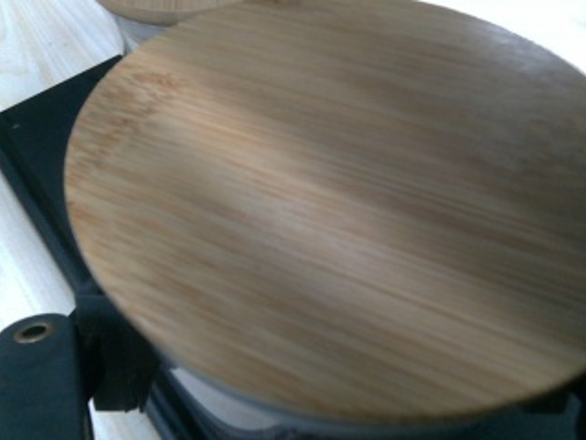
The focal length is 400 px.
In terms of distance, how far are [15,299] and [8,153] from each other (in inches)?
2.81

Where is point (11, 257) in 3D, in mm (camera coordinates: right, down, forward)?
(-124, 17, 169)

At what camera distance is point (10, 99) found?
8.71 inches

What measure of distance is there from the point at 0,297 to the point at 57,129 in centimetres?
8.7

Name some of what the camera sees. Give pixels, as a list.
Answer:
- jar (365, 209)

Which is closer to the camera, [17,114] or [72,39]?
[17,114]

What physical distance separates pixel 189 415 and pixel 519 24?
0.299 metres

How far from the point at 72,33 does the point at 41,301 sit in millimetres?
188

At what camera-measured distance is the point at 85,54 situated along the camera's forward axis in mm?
243

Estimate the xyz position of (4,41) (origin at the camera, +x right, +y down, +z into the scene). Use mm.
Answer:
(-188, -117, 250)

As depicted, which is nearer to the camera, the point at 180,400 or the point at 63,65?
the point at 180,400

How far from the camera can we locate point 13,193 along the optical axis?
187mm

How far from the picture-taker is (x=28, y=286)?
0.533 feet

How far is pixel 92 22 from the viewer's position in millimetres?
260

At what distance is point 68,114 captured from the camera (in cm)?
20.1

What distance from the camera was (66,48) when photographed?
246 millimetres

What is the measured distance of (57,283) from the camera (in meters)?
0.163
